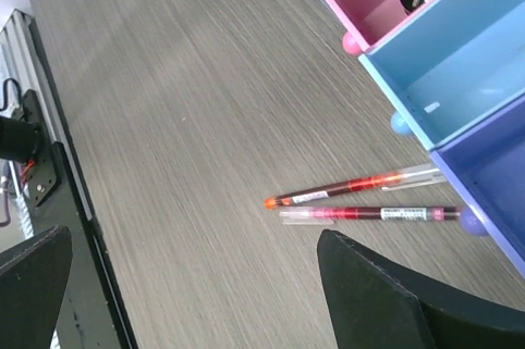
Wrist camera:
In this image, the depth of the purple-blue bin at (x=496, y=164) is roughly 26.8 cm.
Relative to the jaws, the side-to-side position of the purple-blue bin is 18.9 cm to the right.
